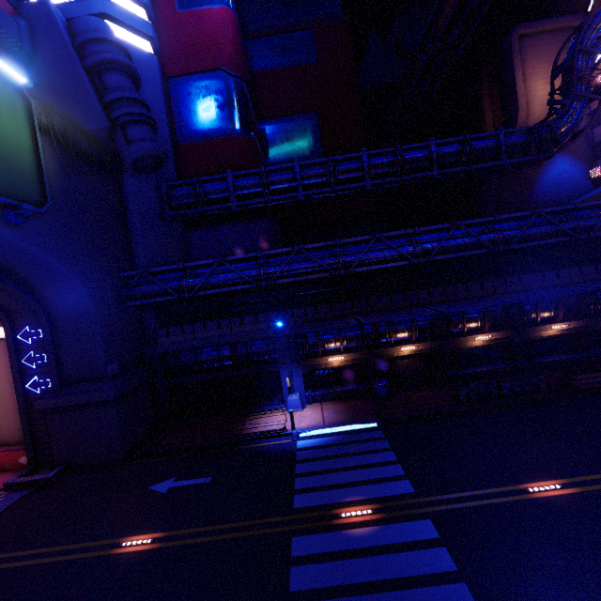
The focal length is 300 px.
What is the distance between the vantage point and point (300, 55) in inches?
1252

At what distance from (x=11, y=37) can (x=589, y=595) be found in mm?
31283

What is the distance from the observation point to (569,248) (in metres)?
19.8

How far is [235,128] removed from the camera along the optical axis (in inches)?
962

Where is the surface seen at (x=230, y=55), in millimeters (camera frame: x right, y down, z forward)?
(-5620, -19652, 24141)

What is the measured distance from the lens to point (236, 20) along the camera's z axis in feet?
81.5

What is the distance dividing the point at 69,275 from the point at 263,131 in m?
24.8

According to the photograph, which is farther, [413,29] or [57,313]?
[413,29]

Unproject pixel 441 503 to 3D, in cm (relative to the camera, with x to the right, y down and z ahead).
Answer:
(488, 702, 1038)

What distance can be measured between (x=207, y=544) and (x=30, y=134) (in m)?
18.3

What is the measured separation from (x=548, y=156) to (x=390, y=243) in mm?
14869

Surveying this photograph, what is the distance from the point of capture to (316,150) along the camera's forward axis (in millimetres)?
32031

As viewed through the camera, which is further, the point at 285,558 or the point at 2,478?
the point at 2,478

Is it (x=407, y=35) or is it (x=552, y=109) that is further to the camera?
(x=407, y=35)

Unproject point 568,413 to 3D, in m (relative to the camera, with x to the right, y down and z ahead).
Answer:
(13.33, 5.63, 14.95)

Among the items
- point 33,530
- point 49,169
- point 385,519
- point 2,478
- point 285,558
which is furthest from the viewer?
point 2,478

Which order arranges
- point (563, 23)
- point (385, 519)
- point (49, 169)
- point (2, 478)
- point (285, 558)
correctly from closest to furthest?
point (285, 558) < point (385, 519) < point (49, 169) < point (2, 478) < point (563, 23)

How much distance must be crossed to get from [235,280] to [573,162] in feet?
111

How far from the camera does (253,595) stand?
26.7 feet

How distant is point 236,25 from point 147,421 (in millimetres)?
31244

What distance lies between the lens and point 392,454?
1374 centimetres

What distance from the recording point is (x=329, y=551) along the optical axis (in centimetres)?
916

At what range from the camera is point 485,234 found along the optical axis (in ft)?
64.3
